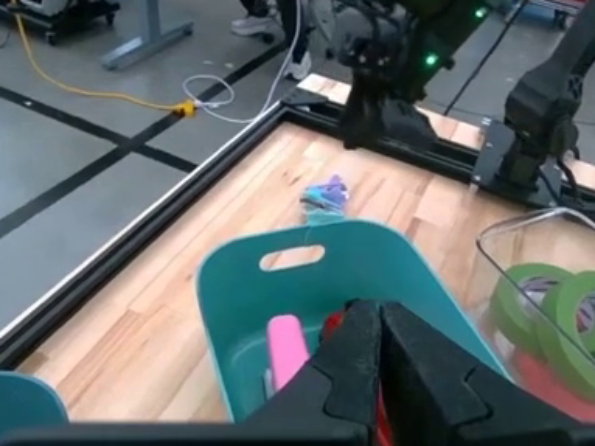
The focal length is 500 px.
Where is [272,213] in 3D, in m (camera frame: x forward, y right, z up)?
(0.635, -0.030, 0.011)

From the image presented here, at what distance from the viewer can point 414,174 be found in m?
0.731

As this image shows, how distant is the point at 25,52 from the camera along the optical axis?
2739mm

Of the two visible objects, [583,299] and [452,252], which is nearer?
[583,299]

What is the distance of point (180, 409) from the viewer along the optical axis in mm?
428

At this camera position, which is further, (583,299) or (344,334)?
(583,299)

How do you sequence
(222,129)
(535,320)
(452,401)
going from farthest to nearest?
(222,129) → (535,320) → (452,401)

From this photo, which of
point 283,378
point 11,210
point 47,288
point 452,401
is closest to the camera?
point 452,401

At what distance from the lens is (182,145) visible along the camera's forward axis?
7.388ft

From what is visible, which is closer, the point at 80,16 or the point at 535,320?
the point at 535,320

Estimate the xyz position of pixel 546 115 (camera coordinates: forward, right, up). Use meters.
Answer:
(0.607, 0.310, 0.134)

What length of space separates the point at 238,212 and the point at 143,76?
231.3 centimetres

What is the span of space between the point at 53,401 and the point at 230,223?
334 millimetres

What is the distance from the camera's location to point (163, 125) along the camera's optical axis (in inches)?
92.87

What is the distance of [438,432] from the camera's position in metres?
0.063

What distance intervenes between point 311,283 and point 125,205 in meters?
1.571

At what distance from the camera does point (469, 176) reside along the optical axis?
28.36 inches

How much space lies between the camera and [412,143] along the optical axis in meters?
0.474

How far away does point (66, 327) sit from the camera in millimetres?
482

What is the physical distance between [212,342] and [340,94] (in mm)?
609

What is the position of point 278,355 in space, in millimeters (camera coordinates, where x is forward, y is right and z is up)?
(384, -14, -101)

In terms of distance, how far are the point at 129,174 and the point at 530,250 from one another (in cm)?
172.5

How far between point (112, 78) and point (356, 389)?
284.6 cm
